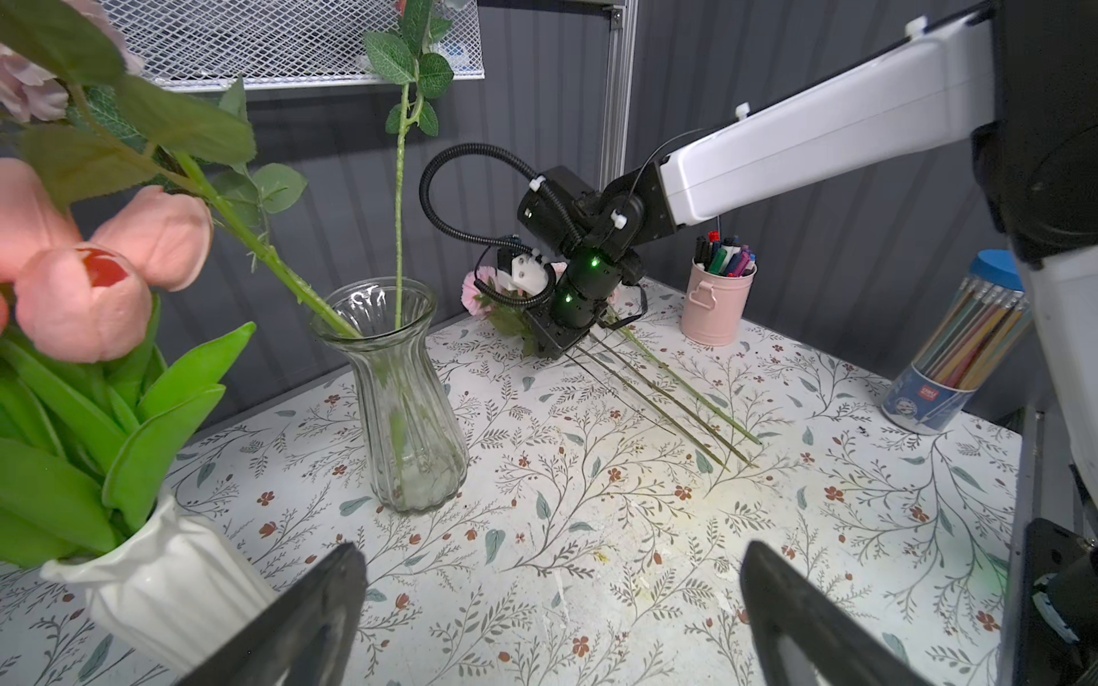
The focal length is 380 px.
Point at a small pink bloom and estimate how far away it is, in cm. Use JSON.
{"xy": [162, 230], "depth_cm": 16.5}
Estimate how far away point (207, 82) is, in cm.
31.2
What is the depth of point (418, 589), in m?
0.347
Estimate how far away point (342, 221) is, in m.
0.531
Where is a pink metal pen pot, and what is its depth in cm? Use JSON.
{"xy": [715, 303], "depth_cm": 58.4}
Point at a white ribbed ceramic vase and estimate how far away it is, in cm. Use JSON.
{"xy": [173, 591], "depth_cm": 21.5}
